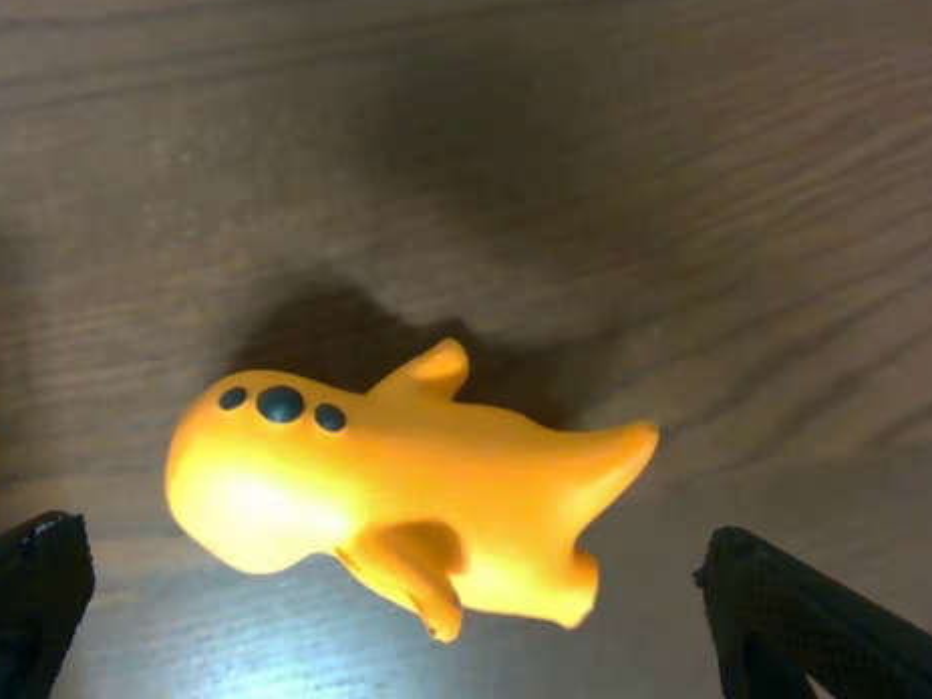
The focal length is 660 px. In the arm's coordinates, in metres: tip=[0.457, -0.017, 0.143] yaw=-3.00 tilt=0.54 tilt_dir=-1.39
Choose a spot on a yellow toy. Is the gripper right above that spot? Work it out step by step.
Yellow toy: at (397, 486)
Where the gripper would land: (398, 490)
Gap right in the image ≈ 0.000 m
Gap up in the image ≈ 0.001 m
Image right, in the arm's axes = (cos(yaw), sin(yaw)) = (cos(-3.00), sin(-3.00)) = (-0.990, -0.141)
Image up, in the arm's axes = (-sin(yaw), cos(yaw)) = (0.141, -0.990)
Move = gap right × image right + gap up × image up = 0.000 × (-0.990, -0.141) + 0.001 × (0.141, -0.990) = (0.000, -0.001) m
Goal = tip + move = (0.457, -0.017) + (0.000, -0.001) = (0.457, -0.018) m
Distance to move = √(0.000² + (-0.001)²) = 0.001 m
Lined up (within 0.02 m)? 0.001 < 0.02, so yes
